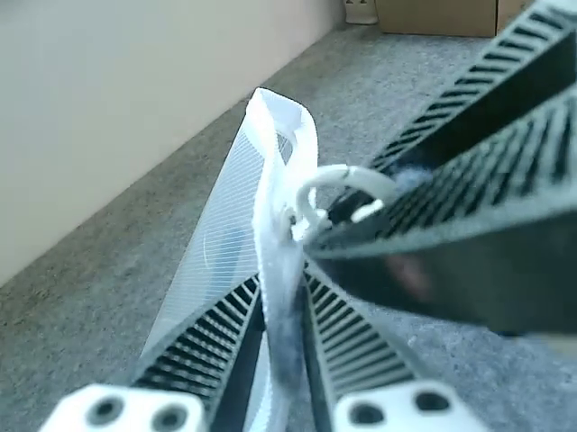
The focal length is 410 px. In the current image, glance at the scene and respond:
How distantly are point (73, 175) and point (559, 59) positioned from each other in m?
0.469

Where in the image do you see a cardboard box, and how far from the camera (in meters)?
(437,16), 0.480 meters

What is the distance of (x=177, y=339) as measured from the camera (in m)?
0.095

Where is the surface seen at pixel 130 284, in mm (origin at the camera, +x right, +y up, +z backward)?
(-138, -59, -354)

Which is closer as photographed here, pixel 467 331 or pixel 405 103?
pixel 467 331

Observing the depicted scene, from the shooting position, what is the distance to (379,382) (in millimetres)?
82

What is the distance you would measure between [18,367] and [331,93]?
407 millimetres

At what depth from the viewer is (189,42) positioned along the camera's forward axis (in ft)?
1.601

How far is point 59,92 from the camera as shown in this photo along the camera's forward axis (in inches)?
16.33

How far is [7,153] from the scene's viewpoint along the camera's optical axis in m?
0.402

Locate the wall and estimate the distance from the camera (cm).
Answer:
(118, 108), 45.7 cm

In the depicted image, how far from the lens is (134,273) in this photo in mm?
363

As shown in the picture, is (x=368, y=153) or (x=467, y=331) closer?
(x=467, y=331)

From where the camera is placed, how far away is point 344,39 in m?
0.574

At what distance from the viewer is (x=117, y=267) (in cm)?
37.6

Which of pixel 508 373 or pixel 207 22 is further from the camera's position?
pixel 207 22

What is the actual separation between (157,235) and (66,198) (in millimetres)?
137

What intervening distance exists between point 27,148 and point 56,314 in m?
0.176

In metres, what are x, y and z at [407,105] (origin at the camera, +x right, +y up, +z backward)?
(0.119, 0.113, -0.414)
